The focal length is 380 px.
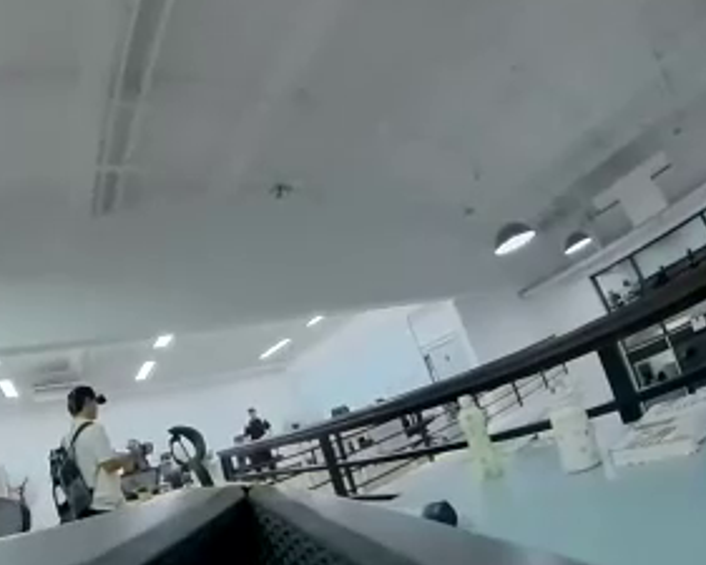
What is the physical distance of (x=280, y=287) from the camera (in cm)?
411.9

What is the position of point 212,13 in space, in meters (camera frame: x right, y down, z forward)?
(-0.871, -1.901, 2.220)

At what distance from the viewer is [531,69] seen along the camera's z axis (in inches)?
152.59

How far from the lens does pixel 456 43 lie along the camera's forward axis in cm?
334.3

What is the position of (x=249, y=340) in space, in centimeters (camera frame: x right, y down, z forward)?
(-164.7, 95.0, 598.9)

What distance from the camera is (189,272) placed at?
355.8 cm

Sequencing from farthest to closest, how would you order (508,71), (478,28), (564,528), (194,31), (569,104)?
(569,104), (508,71), (478,28), (194,31), (564,528)

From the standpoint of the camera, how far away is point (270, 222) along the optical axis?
4.321 m

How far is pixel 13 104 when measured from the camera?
6.133ft

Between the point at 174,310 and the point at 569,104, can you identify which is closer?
the point at 174,310

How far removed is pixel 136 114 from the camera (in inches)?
94.31

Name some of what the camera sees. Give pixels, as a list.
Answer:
- table (649, 523)

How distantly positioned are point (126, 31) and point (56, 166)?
1454 mm

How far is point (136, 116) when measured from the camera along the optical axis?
95.00 inches

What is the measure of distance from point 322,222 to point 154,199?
2.074m

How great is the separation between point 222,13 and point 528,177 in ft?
15.430

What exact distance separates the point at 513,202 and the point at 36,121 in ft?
19.910

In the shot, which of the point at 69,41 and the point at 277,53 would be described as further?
the point at 277,53
